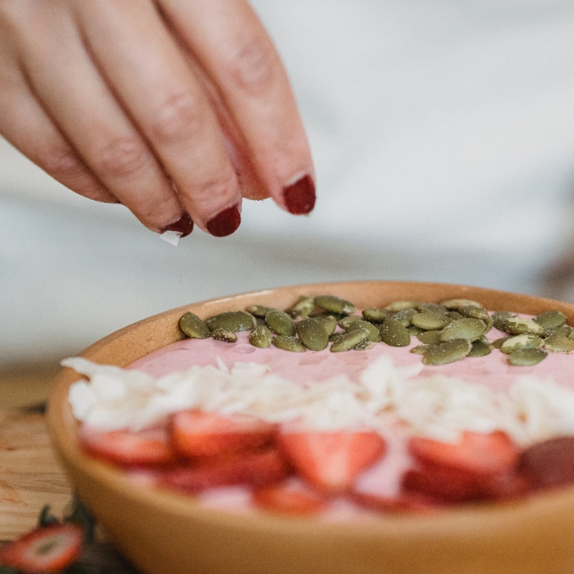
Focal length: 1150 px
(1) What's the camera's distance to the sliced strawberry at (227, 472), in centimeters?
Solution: 28.6 cm
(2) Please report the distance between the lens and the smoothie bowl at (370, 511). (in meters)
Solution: 0.275 m
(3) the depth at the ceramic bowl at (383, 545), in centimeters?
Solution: 25.5 cm
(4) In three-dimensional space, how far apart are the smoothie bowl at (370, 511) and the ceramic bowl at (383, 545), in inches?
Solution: 0.8 in
